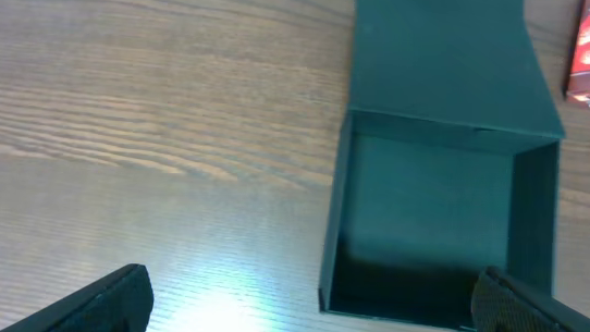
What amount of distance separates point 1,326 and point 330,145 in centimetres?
40.4

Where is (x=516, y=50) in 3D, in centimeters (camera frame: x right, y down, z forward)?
(24.2, -12.6, 37.1)

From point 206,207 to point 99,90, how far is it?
18.9 cm

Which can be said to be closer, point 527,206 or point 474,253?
point 527,206

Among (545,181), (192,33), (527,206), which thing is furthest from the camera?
(192,33)

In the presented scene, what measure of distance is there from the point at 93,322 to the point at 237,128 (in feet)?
1.120

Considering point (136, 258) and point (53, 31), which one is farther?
point (53, 31)

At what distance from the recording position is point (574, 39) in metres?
0.400

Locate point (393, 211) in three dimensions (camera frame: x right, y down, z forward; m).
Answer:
(0.109, 0.050, 0.386)

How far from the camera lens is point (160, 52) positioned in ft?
1.388

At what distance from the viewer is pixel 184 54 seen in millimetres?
421

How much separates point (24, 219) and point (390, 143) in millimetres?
418

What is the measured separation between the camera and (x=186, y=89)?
416 mm

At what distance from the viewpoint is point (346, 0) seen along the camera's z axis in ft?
1.380

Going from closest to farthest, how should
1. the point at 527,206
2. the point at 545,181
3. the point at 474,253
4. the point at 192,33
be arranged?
1. the point at 545,181
2. the point at 527,206
3. the point at 474,253
4. the point at 192,33

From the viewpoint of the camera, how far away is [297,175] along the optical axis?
0.396 m

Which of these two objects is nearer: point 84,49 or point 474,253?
point 474,253

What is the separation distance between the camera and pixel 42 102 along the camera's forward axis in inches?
16.61

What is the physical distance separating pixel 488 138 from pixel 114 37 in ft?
1.427

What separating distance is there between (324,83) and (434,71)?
12.2 cm

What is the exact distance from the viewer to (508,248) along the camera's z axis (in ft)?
1.215

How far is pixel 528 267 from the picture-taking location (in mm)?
331

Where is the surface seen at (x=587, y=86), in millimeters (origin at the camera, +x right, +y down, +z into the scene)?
(314, -85, 362)
